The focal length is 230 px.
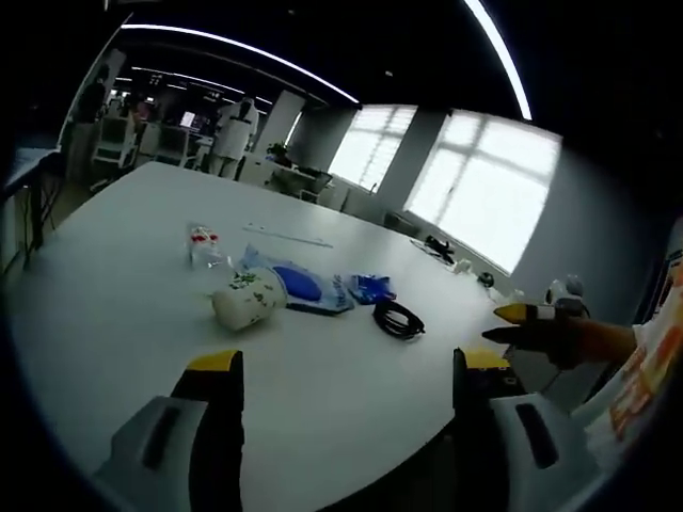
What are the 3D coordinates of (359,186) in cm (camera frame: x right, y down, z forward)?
(19.8, -123.8, 402.4)

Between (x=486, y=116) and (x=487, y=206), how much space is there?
1358 millimetres

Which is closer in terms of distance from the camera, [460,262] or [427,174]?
[460,262]

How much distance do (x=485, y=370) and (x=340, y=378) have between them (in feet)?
0.714

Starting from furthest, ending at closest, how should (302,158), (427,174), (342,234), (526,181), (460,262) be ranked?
(302,158) → (427,174) → (526,181) → (460,262) → (342,234)

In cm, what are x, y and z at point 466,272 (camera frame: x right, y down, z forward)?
(93.9, 15.3, 160.5)

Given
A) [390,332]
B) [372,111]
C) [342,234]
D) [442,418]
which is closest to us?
[442,418]

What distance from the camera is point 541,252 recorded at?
1.657 metres

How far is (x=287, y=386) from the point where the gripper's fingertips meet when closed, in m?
0.144

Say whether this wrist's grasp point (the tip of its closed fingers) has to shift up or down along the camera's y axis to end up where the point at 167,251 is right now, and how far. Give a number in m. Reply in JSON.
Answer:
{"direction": "up", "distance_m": 0.054}

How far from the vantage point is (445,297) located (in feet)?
2.537

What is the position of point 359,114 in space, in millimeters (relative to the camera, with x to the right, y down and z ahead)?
(243, -3139, 4405)

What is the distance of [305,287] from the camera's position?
40.1 centimetres

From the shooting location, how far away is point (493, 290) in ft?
4.785

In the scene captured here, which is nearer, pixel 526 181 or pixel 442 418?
pixel 442 418

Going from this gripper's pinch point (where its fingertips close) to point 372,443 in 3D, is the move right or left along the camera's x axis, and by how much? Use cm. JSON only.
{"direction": "right", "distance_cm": 2.9}

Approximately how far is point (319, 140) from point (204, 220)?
574.5 cm

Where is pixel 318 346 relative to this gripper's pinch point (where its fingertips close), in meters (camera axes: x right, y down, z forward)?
(-0.039, 0.080, 0.170)

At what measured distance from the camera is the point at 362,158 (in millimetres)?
4084

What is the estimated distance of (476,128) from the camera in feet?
7.744

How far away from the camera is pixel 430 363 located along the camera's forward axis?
1.172 ft

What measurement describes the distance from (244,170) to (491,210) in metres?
3.278

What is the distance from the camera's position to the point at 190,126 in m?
2.210

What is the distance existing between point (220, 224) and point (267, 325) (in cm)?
34.0

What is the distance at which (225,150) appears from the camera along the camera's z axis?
2161 millimetres

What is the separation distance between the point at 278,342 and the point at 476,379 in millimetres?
249
